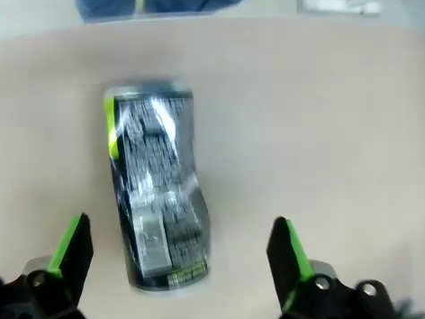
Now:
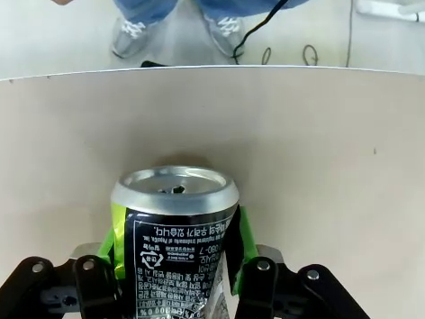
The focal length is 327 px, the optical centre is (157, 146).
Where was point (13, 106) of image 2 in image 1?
[27, 53]
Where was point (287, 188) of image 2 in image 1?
[235, 102]
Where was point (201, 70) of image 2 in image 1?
[162, 20]
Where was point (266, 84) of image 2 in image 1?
[209, 27]
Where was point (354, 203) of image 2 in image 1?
[292, 115]
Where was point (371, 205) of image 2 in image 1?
[307, 117]
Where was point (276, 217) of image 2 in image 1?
[230, 125]
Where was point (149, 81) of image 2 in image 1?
[126, 29]
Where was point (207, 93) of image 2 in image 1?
[167, 35]
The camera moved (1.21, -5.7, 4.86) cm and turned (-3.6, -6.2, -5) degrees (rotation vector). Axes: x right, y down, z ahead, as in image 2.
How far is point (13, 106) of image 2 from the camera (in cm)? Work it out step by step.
Same point in image 1: (27, 53)
Lens distortion: too large to triangulate
Estimated depth ≈ 14.1 cm
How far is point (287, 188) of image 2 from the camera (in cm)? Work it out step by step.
Same point in image 1: (235, 102)
Lens distortion: too large to triangulate
Estimated depth ≈ 15.2 cm
